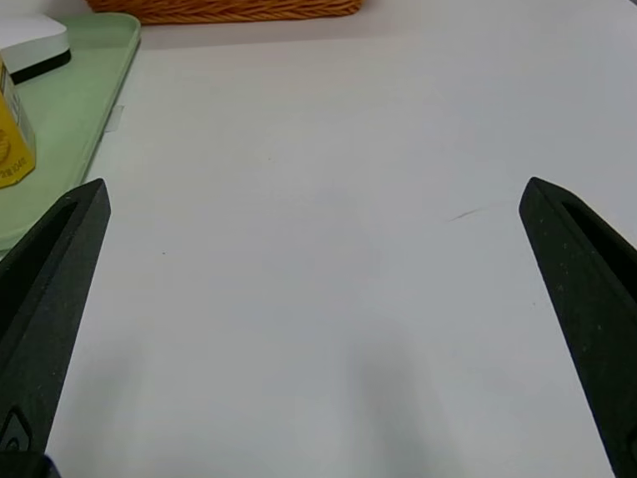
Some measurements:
hey which is further back, the tray at (62,133) or the spot at pixel (613,304)
Format: JSON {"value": "tray at (62,133)"}
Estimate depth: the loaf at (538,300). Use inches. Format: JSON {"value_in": null}
